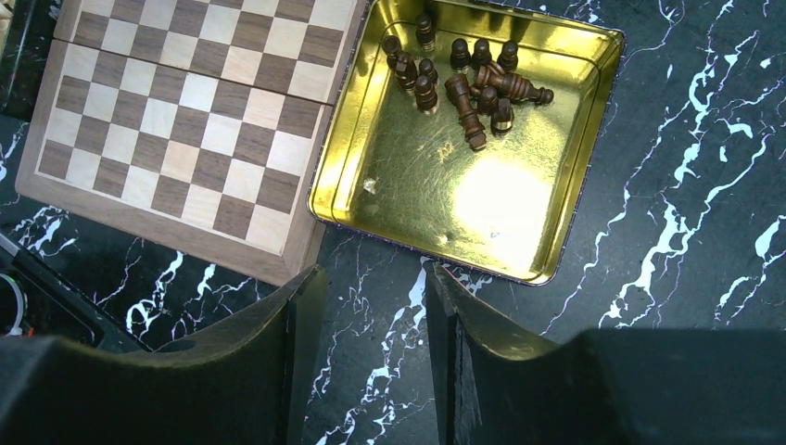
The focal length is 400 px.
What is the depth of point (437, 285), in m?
0.119
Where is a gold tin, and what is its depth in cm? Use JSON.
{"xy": [475, 208], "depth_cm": 30.3}
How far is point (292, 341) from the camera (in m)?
0.099
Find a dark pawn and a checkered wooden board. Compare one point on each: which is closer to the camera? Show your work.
Dark pawn: at (509, 55), depth ≈ 28.3 cm
Checkered wooden board: at (263, 44), depth ≈ 31.9 cm
Comparison: 28.3 < 31.9
Closer: dark pawn
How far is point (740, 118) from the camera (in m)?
0.277
